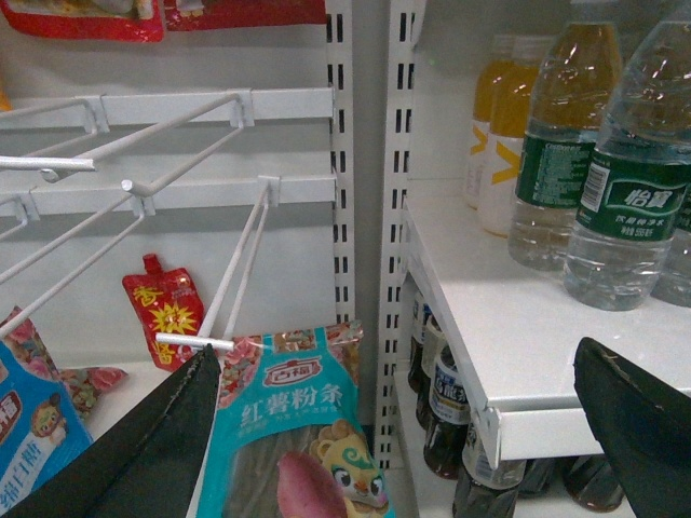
> By how much does the camera's distance to the teal snack packet seen at column 308, row 432 exceed its distance to the surface at column 646, row 228?
0.176 meters.
> Would the surface at column 675, row 150 be farther from the viewpoint than the surface at column 315, row 369?
No.
> the depth at the surface at column 371, row 225?
0.597 meters.
